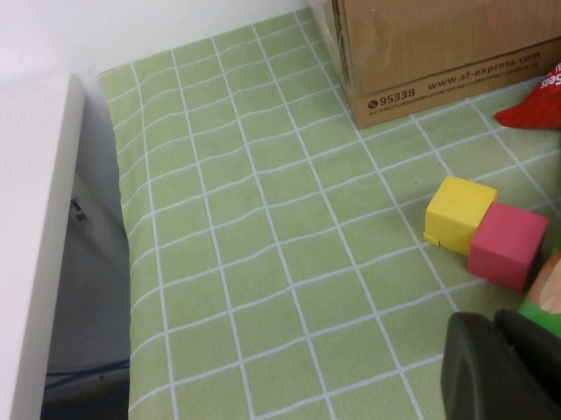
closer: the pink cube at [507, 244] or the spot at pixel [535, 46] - the pink cube at [507, 244]
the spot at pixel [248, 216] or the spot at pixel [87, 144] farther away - the spot at pixel [87, 144]
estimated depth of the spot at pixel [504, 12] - 40 cm
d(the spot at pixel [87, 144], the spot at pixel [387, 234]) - 44 cm
